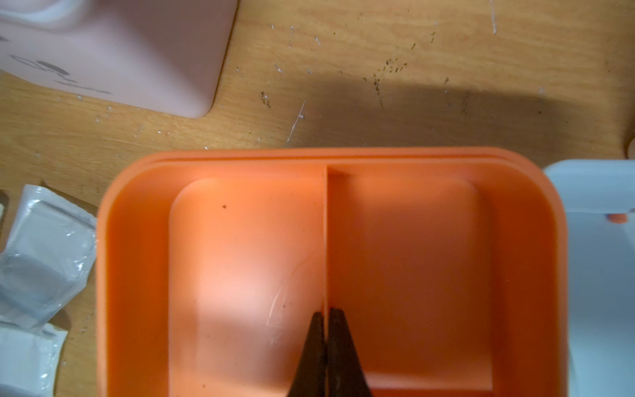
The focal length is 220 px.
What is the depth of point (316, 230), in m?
0.112
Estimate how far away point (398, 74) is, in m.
0.231
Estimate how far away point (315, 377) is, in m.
0.064
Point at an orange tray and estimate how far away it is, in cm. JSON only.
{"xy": [240, 257], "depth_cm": 11.2}
